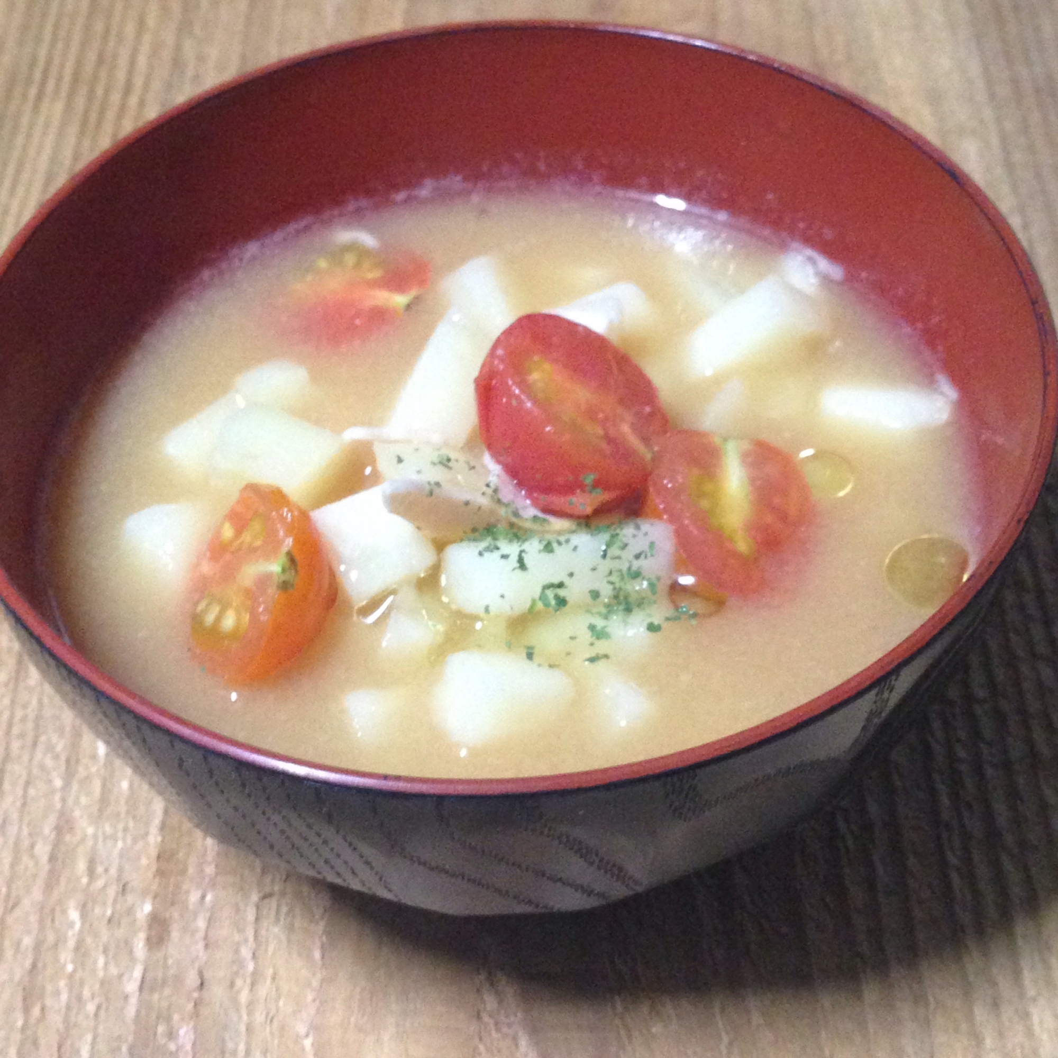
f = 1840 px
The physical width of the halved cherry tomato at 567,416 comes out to 0.023 m.
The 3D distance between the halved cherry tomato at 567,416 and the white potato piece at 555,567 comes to 0.017 m.
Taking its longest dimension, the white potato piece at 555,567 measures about 0.025 m.
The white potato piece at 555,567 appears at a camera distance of 0.194 m.
